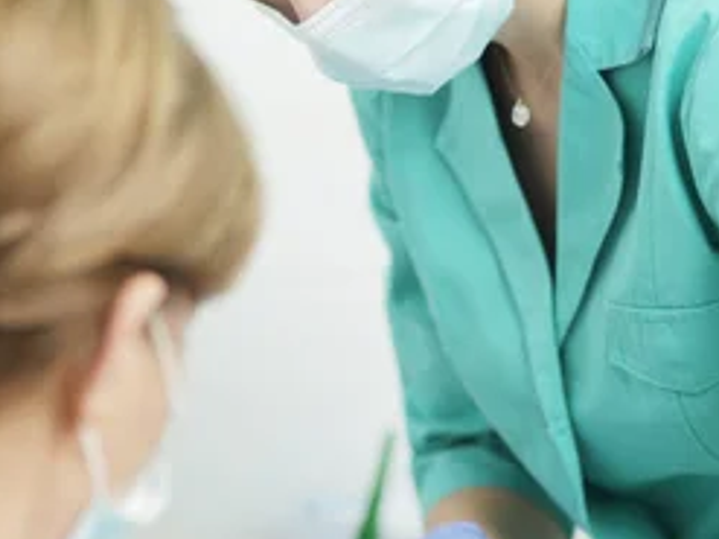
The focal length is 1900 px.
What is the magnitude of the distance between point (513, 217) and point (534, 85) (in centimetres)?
10

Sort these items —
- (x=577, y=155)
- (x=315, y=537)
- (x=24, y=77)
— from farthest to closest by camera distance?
1. (x=315, y=537)
2. (x=577, y=155)
3. (x=24, y=77)

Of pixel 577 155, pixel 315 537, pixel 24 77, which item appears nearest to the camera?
pixel 24 77

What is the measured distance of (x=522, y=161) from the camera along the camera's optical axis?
1530 millimetres

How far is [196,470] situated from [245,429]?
0.07m

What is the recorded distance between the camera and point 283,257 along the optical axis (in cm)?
206

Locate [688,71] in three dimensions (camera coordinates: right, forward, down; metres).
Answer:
(0.23, 1.32, -0.14)

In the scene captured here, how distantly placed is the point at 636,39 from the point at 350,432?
0.87 m

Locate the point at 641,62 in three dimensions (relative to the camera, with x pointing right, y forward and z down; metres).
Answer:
(0.20, 1.37, -0.15)

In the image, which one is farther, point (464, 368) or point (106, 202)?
point (464, 368)

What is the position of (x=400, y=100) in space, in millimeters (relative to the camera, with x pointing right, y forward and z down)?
(33, 1560, -139)

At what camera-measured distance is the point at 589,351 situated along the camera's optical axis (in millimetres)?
1448

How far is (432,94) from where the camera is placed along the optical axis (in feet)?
5.04

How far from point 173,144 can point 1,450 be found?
0.54 feet

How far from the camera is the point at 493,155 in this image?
4.89 feet

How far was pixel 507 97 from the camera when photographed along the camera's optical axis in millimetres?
1521

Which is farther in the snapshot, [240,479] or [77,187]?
[240,479]

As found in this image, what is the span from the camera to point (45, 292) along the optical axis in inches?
34.1

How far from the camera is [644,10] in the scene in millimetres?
1346

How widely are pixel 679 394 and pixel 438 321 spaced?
244 mm

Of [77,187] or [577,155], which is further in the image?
[577,155]

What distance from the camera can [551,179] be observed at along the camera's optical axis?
1.52 meters

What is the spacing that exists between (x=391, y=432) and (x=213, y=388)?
0.20 metres
